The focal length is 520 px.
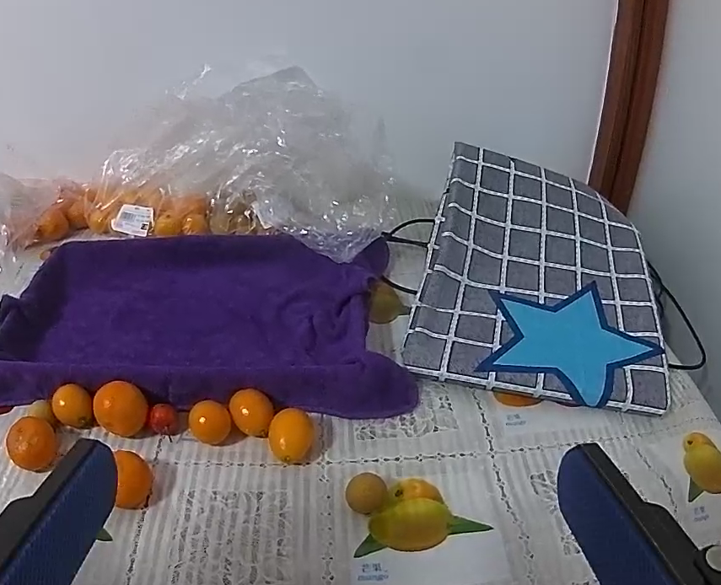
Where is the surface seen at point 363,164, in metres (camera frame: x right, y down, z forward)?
(0.003, -0.126, 0.504)

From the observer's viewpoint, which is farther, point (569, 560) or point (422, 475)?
point (422, 475)

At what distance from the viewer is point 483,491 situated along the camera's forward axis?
13.17 inches

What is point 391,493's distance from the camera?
0.334 metres

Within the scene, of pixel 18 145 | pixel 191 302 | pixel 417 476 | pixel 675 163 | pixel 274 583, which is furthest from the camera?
pixel 18 145

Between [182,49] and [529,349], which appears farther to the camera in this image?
[182,49]

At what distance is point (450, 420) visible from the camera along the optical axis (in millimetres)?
385

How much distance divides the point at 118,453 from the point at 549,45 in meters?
0.673

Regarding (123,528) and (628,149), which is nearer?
(123,528)

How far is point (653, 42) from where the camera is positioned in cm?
54.2

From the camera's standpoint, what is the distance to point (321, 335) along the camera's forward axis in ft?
1.496

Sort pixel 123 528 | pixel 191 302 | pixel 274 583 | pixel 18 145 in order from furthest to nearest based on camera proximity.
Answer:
pixel 18 145 → pixel 191 302 → pixel 123 528 → pixel 274 583

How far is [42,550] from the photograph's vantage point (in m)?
0.069

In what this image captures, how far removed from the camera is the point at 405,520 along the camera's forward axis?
313 mm

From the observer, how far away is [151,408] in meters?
0.371

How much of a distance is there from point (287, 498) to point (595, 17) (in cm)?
67.8

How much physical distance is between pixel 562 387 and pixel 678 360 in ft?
0.827

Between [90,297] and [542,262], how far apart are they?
0.470 metres

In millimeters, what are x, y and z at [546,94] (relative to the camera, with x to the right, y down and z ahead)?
(257, -271, 649)

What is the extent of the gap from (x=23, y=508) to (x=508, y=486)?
0.326 meters

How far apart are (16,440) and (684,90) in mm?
773

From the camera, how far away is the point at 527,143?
0.692m

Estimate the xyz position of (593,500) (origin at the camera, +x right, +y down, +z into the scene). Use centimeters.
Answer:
(4.8, 4.2, 9.3)
